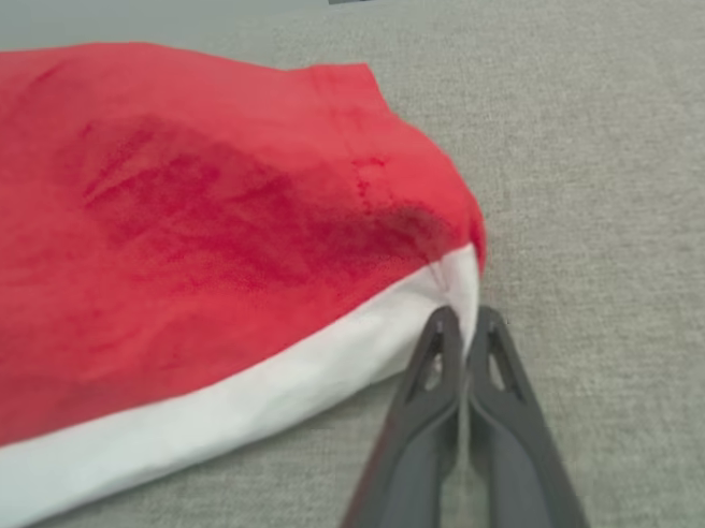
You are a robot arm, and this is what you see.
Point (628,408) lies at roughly 9.7 cm from the camera.
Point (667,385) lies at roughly 9.8 cm from the camera.
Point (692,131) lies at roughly 15.0 cm from the camera.
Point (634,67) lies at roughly 18.5 cm from the camera.
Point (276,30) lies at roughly 29.0 cm from the camera.
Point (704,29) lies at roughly 19.7 cm from the camera.
